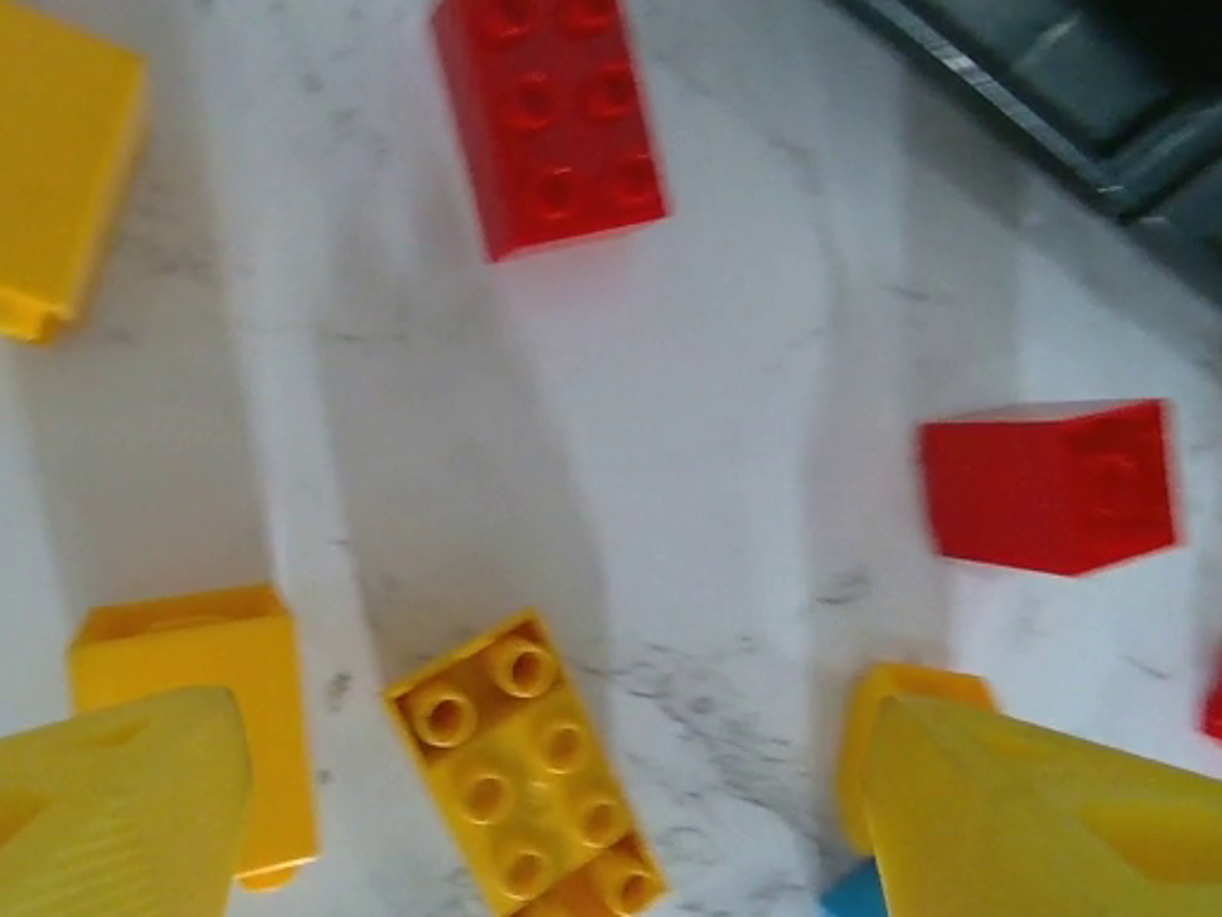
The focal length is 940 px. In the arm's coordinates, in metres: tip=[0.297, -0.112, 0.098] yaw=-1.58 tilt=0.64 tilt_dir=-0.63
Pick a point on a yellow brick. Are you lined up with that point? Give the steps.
Yellow brick: at (230, 638)
Where the gripper would land, going straight down: (372, 603)
Offset right in the picture ≈ -0.027 m
Offset up in the picture ≈ 0.001 m
Picture right, in the arm's axes = (cos(yaw), sin(yaw)) = (cos(-1.58), sin(-1.58)) = (-0.009, -1.000)
Picture up, in the arm's axes = (-sin(yaw), cos(yaw)) = (1.000, -0.009)
Move = offset right × picture right + offset up × picture up = -0.027 × (-0.009, -1.000) + 0.001 × (1.000, -0.009) = (0.001, 0.027) m
Goal = tip + move = (0.297, -0.112) + (0.001, 0.027) = (0.298, -0.085) m
Distance to move = √(0.001² + 0.027²) = 0.027 m
Lined up (within 0.02 m)? 0.027 ≥ 0.02, so no
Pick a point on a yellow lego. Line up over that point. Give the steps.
Yellow lego: at (495, 727)
Where the gripper would land, going straight down: (372, 603)
Offset right in the picture ≈ 0.017 m
Offset up in the picture ≈ -0.020 m
Picture right, in the arm's axes = (cos(yaw), sin(yaw)) = (cos(-1.58), sin(-1.58)) = (-0.009, -1.000)
Picture up, in the arm's axes = (-sin(yaw), cos(yaw)) = (1.000, -0.009)
Move = offset right × picture right + offset up × picture up = 0.017 × (-0.009, -1.000) + (-0.020) × (1.000, -0.009) = (-0.020, -0.017) m
Goal = tip + move = (0.297, -0.112) + (-0.020, -0.017) = (0.277, -0.129) m
Distance to move = √((-0.020)² + (-0.017)²) = 0.026 m
Lined up to begin with (within 0.02 m)? 0.026 ≥ 0.02, so no
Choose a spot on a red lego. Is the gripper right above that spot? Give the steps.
Red lego: at (538, 65)
Where the gripper would land, going straight down: (372, 603)
Offset right in the picture ≈ 0.024 m
Offset up in the picture ≈ 0.096 m
Picture right, in the arm's axes = (cos(yaw), sin(yaw)) = (cos(-1.58), sin(-1.58)) = (-0.009, -1.000)
Picture up, in the arm's axes = (-sin(yaw), cos(yaw)) = (1.000, -0.009)
Move = offset right × picture right + offset up × picture up = 0.024 × (-0.009, -1.000) + 0.096 × (1.000, -0.009) = (0.096, -0.025) m
Goal = tip + move = (0.297, -0.112) + (0.096, -0.025) = (0.393, -0.137) m
Distance to move = √(0.096² + (-0.025)²) = 0.099 m
Lined up (within 0.02 m)? 0.099 ≥ 0.02, so no
